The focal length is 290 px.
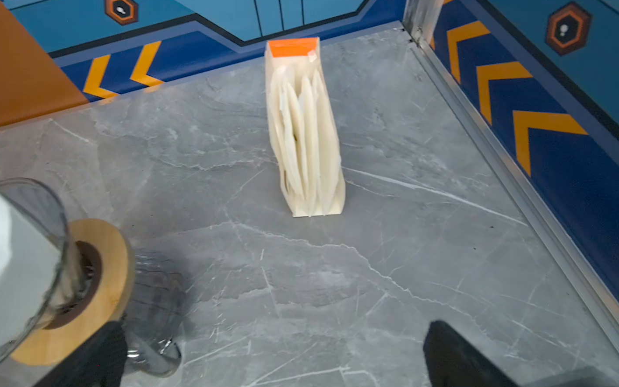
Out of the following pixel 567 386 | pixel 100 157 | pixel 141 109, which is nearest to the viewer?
pixel 567 386

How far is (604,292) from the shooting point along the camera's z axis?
0.34 m

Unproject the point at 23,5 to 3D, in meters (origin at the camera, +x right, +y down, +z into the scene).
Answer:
(-0.378, -0.232, 0.334)

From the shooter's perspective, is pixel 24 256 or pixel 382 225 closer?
pixel 24 256

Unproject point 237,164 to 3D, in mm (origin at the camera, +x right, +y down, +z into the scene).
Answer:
(-97, -37, 382)

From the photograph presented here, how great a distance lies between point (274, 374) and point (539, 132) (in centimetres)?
38.7

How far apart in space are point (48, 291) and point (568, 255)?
439mm

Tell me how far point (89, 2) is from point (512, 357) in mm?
607

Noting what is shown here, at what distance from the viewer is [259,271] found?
322 millimetres

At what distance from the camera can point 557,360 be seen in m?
0.28

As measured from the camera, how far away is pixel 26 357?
0.19 metres

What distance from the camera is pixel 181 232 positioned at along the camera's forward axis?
0.34 metres

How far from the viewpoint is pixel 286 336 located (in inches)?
11.63

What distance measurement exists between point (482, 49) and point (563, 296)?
0.30 m

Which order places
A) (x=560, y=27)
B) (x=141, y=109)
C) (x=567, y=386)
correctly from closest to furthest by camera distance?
(x=567, y=386), (x=560, y=27), (x=141, y=109)

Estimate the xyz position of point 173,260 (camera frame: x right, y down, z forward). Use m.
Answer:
(-0.157, 0.071, 0.330)

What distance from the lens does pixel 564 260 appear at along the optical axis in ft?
1.06

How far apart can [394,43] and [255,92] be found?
0.761 ft

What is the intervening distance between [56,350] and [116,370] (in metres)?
0.17

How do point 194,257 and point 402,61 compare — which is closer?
point 194,257

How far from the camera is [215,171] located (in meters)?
0.38

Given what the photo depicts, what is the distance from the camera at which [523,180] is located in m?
0.41

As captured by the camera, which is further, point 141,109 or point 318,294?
point 141,109
